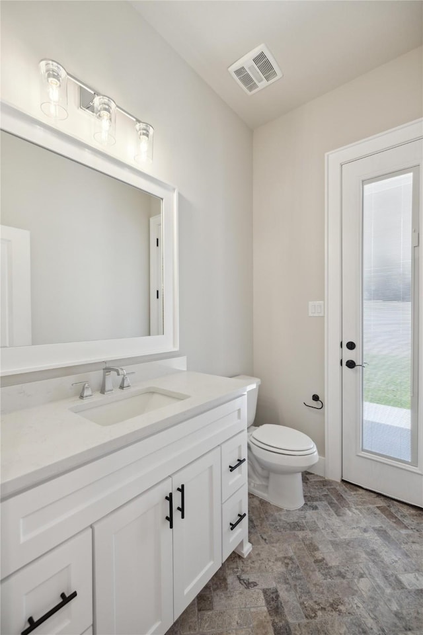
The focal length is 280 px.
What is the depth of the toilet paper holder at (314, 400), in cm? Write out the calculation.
Edges: (305, 406), (318, 394)
Physical size ~ 13.2 cm
Size in pixels = sqrt((318 - 305)**2 + (406 - 394)**2) = 18 px
Depth = focal length * physical size / size in pixels = 280 * 13.2 / 18 = 205.3 cm
